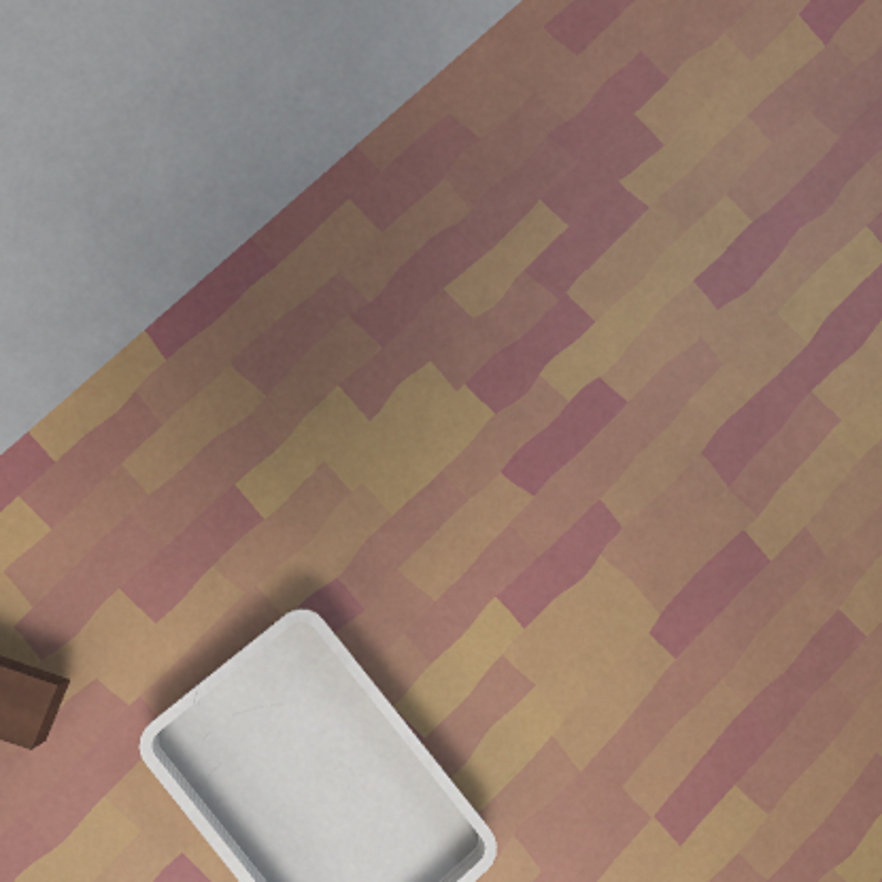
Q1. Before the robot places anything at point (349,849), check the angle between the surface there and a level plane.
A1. roughly 0 degrees

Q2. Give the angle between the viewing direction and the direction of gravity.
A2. roughly 12 degrees

